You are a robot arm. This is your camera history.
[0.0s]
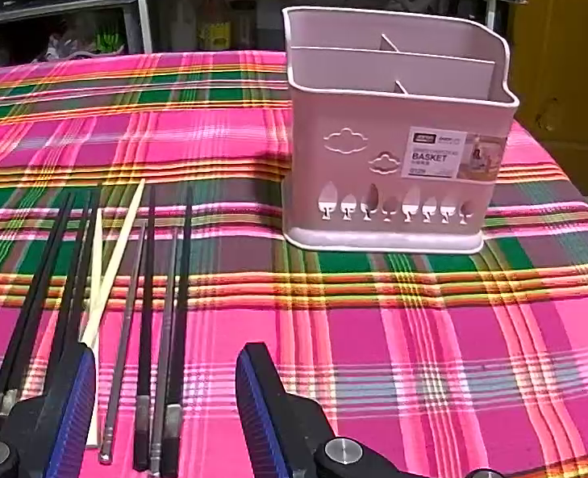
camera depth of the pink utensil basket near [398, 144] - 29.4cm.
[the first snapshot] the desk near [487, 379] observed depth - 25.9cm.
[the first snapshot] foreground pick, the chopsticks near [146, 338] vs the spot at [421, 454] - The spot at [421, 454].
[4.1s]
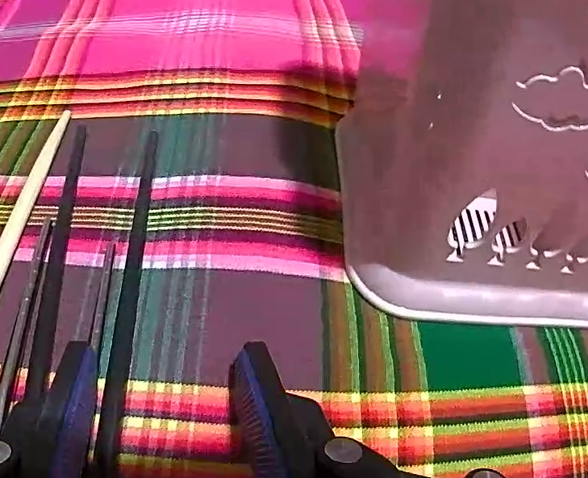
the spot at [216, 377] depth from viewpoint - 12.8cm.
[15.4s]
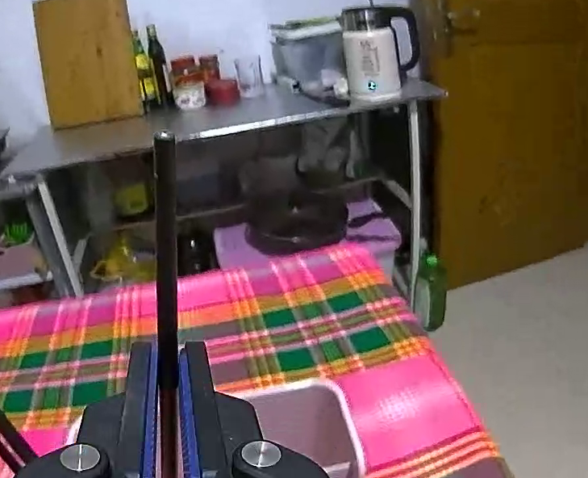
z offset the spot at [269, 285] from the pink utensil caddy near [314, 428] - 33.9cm.
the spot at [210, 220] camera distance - 161.3cm.
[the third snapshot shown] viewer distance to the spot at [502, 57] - 138.5cm.
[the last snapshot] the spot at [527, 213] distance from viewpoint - 167.5cm.
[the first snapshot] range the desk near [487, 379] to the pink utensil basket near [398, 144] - 14.6cm.
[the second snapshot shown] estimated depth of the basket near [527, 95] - 9.4cm.
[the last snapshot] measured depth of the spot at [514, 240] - 170.5cm.
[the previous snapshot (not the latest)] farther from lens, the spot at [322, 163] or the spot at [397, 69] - The spot at [322, 163].
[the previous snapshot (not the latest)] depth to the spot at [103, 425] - 11.5cm.
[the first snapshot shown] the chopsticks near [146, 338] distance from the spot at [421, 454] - 16.0cm.
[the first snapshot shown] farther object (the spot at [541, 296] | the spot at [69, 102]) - The spot at [69, 102].
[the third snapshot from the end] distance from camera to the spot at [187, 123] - 47.3cm.
